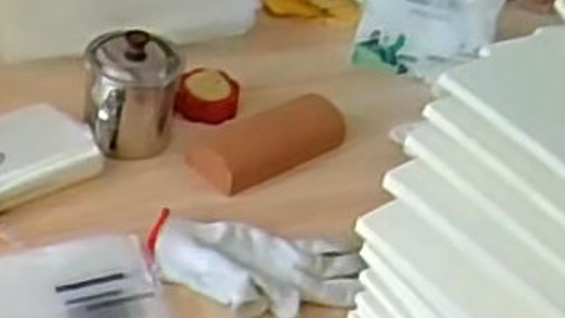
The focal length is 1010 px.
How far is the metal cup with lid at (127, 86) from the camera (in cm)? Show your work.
Edge pixels: (132, 29), (132, 159)
Real span ~ 12.0 cm
Span in pixels = 159 - 29 = 130 px
Depth = focal length * real span / span in pixels = 1010 * 12.0 / 130 = 93.2 cm
